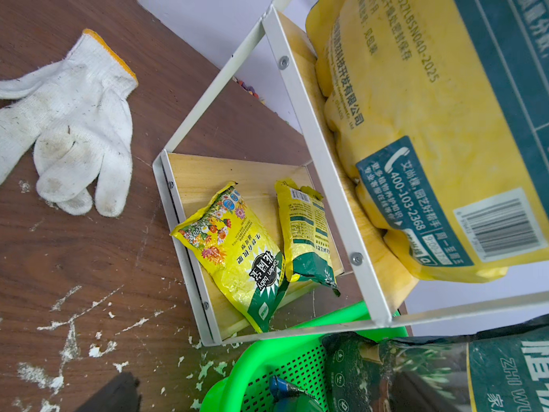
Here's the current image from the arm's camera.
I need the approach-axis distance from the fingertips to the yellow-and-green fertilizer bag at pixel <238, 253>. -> 18.5 cm
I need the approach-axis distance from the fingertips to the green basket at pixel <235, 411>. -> 4.9 cm
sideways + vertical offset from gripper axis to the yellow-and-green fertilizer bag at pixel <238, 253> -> 2.4 cm to the left, then 5.9 cm down
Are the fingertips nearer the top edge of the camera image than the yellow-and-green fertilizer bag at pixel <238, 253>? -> no
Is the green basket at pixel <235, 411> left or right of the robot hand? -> left
